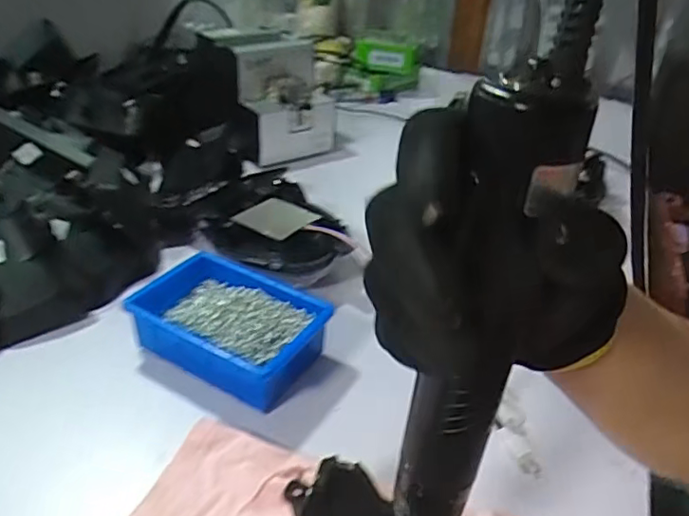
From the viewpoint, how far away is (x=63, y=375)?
460 millimetres

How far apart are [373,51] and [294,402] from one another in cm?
76.4

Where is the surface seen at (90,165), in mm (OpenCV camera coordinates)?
(-281, -103, 642)

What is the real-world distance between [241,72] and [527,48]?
69.5cm

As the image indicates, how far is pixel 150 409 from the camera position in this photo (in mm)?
451

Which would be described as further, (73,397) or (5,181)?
(5,181)

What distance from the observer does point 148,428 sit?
444mm

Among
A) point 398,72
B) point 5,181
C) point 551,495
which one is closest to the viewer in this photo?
point 551,495

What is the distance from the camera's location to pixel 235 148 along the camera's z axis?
0.811 meters

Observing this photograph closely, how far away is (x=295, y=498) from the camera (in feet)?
1.067

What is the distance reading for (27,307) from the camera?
1.613 ft

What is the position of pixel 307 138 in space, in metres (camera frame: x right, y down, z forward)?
(-0.052, -0.167, 0.809)

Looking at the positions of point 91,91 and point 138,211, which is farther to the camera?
point 91,91

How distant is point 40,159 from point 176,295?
0.234 meters

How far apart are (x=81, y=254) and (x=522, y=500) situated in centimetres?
43.3

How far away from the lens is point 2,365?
0.460 m

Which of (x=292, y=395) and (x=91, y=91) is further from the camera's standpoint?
(x=91, y=91)

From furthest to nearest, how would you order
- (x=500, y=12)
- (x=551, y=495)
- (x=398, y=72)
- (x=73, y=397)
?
(x=500, y=12) → (x=398, y=72) → (x=73, y=397) → (x=551, y=495)

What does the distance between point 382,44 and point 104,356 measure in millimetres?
788

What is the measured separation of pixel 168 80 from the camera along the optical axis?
83.7 cm

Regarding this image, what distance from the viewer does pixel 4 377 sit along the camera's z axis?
0.452 metres

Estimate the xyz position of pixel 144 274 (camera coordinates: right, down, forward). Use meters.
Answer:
(-0.196, 0.016, 0.567)

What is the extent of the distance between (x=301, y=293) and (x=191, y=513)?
190 mm
